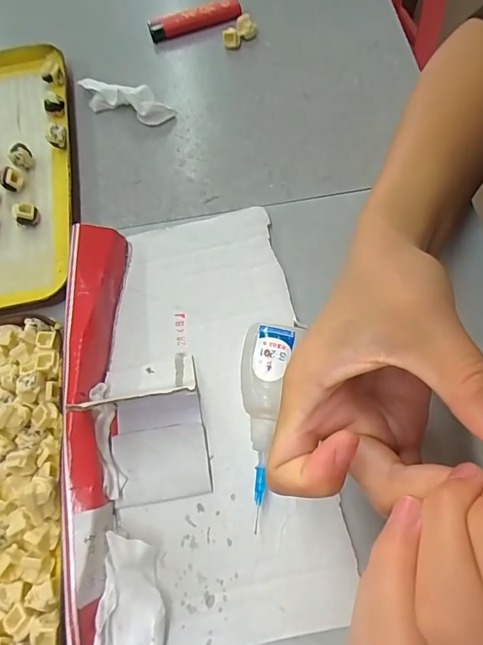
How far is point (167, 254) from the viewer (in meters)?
0.281

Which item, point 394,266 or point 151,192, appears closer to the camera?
point 394,266

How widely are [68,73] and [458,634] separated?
16.06 inches

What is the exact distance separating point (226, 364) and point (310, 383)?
95 mm

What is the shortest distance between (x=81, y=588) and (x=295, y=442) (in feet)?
0.407

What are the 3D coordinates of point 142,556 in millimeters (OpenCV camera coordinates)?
(-47, 112, 204)

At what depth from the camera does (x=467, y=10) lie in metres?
1.257

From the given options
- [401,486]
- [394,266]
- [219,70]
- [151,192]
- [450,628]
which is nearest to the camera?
[450,628]

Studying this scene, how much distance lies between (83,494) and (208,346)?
0.335 ft

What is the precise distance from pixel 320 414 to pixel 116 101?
0.941ft

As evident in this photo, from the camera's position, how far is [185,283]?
0.898 ft

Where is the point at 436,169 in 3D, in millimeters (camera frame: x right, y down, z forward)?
(100, -79, 220)

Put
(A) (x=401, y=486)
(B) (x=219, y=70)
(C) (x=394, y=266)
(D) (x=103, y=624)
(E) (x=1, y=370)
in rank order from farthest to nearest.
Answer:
(B) (x=219, y=70) > (E) (x=1, y=370) > (D) (x=103, y=624) > (C) (x=394, y=266) > (A) (x=401, y=486)

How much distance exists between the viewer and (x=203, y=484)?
226 mm

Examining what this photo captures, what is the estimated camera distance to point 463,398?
130mm

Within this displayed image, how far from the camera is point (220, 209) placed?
29.5 cm

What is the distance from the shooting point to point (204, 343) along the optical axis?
0.846 feet

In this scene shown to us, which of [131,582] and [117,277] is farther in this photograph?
[117,277]

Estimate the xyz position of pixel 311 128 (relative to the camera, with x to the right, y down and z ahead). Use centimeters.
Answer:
(5.2, -14.5, 31.9)

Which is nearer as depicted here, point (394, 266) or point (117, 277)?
point (394, 266)

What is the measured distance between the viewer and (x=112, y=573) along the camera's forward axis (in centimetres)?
20.9

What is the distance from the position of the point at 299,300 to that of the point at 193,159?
0.448 feet

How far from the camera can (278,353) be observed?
0.230 m
